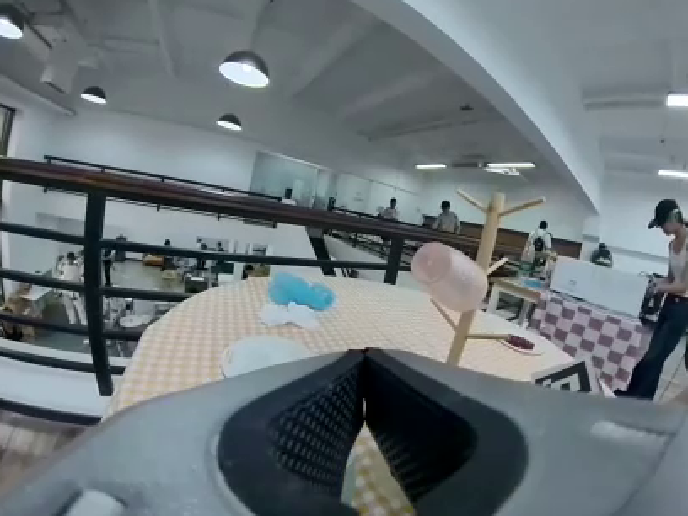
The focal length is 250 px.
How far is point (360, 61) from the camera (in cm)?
403.7
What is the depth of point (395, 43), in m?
3.374
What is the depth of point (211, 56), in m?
3.970
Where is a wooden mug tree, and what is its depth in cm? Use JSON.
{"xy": [494, 213], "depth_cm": 35.1}
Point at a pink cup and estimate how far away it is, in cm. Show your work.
Position in the image: (449, 275)
Edges: (434, 297), (462, 255)
Span in the image = sqrt((462 - 434)^2 + (297 - 255)^2) = 50 px
Actual span: about 6.1 cm
Distance from the camera = focal length * actual span / span in the image = 250 * 6.1 / 50 = 30.5 cm
